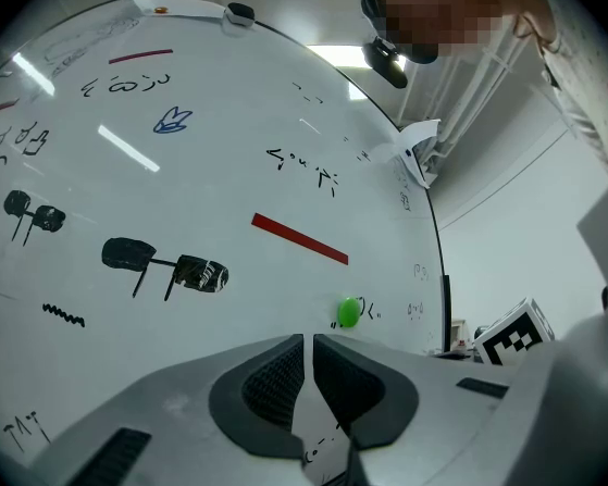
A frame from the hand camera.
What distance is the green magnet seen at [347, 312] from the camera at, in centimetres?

14.0 centimetres

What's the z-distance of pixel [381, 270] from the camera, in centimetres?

20.4 centimetres

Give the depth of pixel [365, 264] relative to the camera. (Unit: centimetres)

18.7 centimetres

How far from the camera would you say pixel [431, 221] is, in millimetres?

456 millimetres

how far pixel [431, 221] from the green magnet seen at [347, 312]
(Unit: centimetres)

50.7 centimetres

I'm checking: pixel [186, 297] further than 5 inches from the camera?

No

